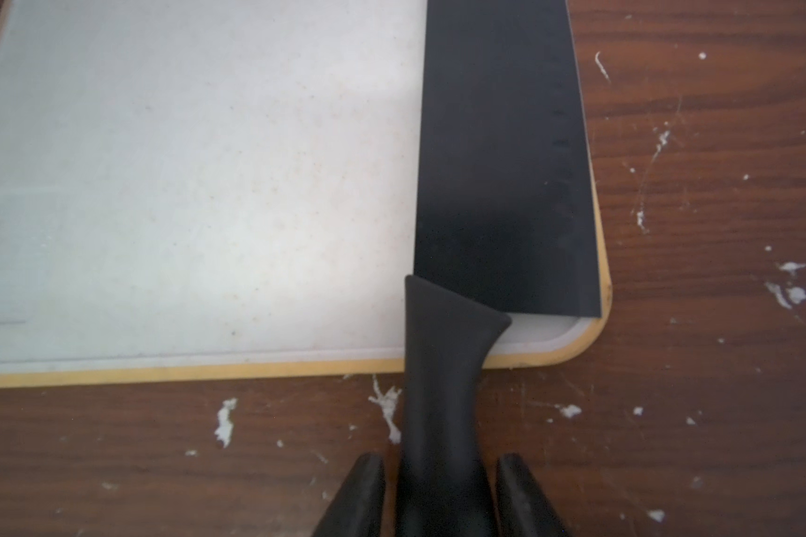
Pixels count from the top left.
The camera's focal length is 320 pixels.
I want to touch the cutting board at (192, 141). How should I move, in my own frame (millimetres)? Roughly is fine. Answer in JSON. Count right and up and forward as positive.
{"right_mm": -102, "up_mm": 77, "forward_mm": 83}
